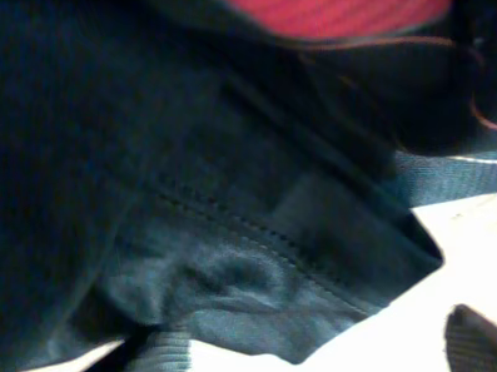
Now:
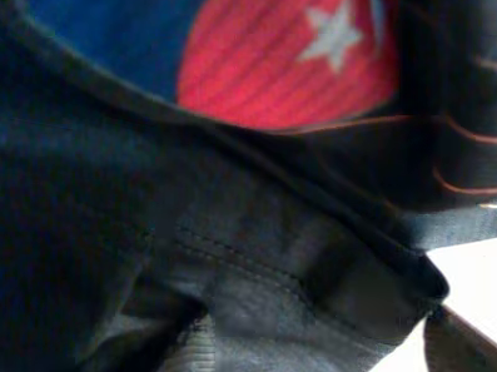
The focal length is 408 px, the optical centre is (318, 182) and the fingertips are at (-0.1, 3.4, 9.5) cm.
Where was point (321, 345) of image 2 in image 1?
[308, 304]
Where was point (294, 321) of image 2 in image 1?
[281, 282]
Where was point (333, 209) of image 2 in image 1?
[323, 156]
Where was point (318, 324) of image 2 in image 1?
[308, 285]
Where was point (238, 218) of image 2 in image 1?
[225, 165]
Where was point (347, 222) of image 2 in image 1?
[339, 173]
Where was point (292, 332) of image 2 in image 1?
[275, 290]
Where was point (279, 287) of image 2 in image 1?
[266, 249]
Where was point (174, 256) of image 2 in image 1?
[152, 206]
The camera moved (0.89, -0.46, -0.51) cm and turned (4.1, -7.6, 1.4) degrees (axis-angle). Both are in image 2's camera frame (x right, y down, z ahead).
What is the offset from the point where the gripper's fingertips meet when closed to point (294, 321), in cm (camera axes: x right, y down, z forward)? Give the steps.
Match in image 1: (281, 282)
Lens distortion: small
Corrected for the turn = (281, 282) rotated by (-4.1, 7.6, -1.4) degrees = (338, 313)
Parallax in x = 338 - 294 = 44 px
Pixels from centre = 338 - 318 = 20 px
Depth = (focal length * move right - pixels from centre * move ahead) / parallax = (408 * 0.89 - 20 * (-0.51)) / 44 = (363.12 - (-10.2)) / 44 = 373.32 / 44 = 8.5 cm
Right of the camera = (x - centre x) * depth / focal length = (294 - 318) * 8.5 / 408 = -0.5 cm
Down from the camera = (y - centre y) * depth / focal length = (321 - 182) * 8.5 / 408 = 2.9 cm
Offset = (right, down, depth) - fingertips = (-0.5, 2.9, 8.5) - (-0.1, 3.4, 9.5) = (-0.4, -0.5, -1.0) cm
Between the fingers? yes
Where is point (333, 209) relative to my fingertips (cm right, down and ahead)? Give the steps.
Match in image 1: (323, 156)
Lens distortion: small
Corrected for the turn = (323, 156) rotated by (-4.1, 7.6, -1.4) degrees = (377, 184)
Parallax in x = 377 - 333 = 44 px
Pixels from centre = 377 - 318 = 59 px
Depth = (focal length * move right - pixels from centre * move ahead) / parallax = (408 * 0.89 - 59 * (-0.51)) / 44 = (363.12 - (-30.09)) / 44 = 393.21 / 44 = 8.9 cm
Right of the camera = (x - centre x) * depth / focal length = (333 - 318) * 8.9 / 408 = 0.3 cm
Down from the camera = (y - centre y) * depth / focal length = (209 - 182) * 8.9 / 408 = 0.6 cm
Offset = (right, down, depth) - fingertips = (0.3, 0.6, 8.9) - (-0.1, 3.4, 9.5) = (0.4, -2.8, -0.6) cm
Between the fingers? no
